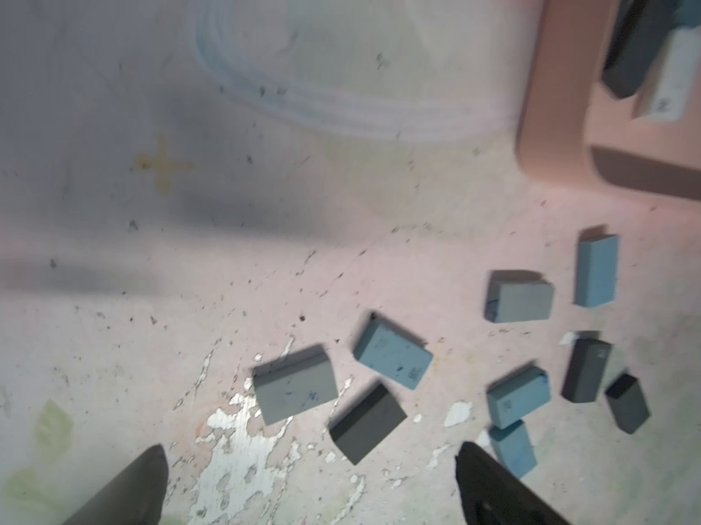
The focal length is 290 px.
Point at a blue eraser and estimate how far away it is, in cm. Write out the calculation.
Position in the image: (596, 270)
Edge pixels: (594, 307), (598, 236)
Apparent size = √((598 − 594)² + (307 − 236)²) = 71 px
Actual size ≈ 4.7 cm
Depth = focal length × actual size ÷ apparent size = 290 × 4.7 ÷ 71 = 19.2 cm
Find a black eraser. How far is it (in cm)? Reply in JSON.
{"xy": [366, 421], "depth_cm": 17.7}
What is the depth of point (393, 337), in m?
0.169
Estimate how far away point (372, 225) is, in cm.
16.1
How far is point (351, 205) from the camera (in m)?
0.156
